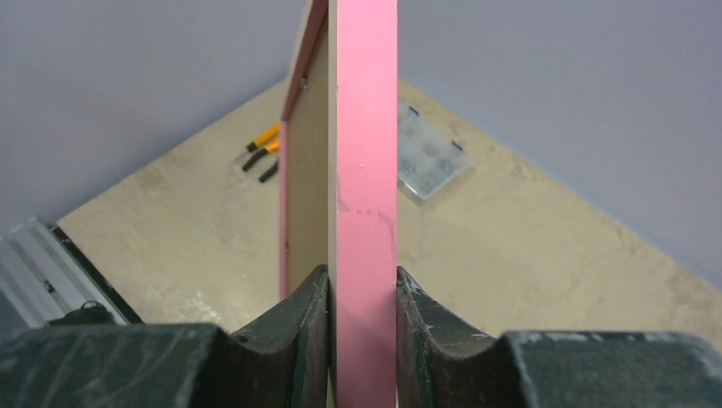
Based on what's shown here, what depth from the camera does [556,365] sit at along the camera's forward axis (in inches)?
1.25

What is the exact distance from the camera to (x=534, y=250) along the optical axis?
2.207ft

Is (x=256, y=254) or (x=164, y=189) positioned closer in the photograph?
(x=256, y=254)

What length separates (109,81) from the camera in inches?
21.29

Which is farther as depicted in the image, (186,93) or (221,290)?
(186,93)

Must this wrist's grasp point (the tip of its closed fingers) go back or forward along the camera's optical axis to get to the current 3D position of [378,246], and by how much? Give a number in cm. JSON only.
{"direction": "back", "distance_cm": 3.0}

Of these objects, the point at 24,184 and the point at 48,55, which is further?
the point at 24,184

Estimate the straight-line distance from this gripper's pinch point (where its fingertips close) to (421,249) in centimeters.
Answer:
50.9

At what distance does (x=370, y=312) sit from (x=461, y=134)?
2.410ft

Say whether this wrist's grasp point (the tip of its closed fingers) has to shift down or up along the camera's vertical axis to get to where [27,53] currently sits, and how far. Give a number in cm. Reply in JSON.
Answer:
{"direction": "up", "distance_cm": 21.7}

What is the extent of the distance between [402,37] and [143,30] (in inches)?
20.13

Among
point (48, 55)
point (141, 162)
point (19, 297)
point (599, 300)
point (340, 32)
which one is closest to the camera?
point (340, 32)

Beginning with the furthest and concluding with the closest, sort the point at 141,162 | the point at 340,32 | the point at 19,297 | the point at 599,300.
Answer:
the point at 141,162 > the point at 599,300 > the point at 19,297 > the point at 340,32

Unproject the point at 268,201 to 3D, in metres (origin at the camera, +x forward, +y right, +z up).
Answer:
(0.657, -0.176, 0.013)

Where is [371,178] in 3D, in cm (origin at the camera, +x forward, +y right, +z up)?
(11.8, 0.1, 1.0)

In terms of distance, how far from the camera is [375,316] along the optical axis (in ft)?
0.382

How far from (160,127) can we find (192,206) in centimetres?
16.4

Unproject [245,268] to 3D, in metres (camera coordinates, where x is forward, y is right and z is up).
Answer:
(0.592, -0.196, -0.095)

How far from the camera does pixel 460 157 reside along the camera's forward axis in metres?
0.720

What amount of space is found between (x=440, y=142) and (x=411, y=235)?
0.677 feet

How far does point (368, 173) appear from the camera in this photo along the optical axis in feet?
0.386

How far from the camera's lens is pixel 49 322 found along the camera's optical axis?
1.617ft

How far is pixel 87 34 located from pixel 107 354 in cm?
61.7

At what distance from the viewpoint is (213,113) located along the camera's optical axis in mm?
737

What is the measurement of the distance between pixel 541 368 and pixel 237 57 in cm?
77.2

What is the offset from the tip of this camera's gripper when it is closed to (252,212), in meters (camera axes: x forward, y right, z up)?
(0.494, -0.199, 0.021)

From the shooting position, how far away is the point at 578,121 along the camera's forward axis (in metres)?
0.670
